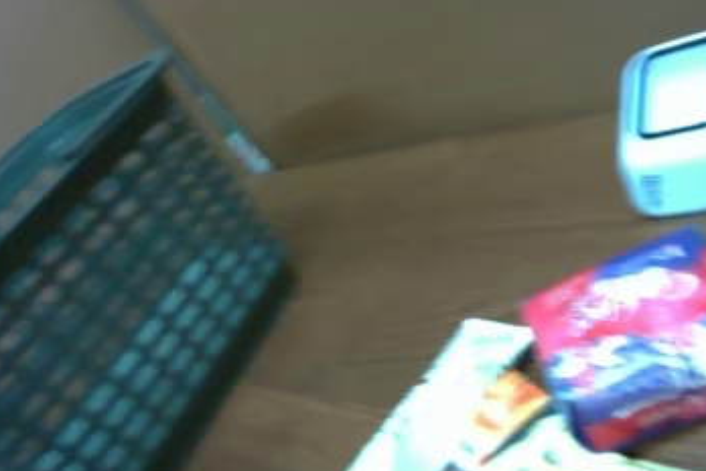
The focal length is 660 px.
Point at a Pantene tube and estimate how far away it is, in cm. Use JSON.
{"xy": [398, 467], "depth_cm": 44.9}
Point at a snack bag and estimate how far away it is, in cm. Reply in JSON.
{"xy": [660, 338], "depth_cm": 37.4}
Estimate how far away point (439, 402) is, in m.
0.47
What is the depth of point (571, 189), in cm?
62.4
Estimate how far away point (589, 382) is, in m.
0.38
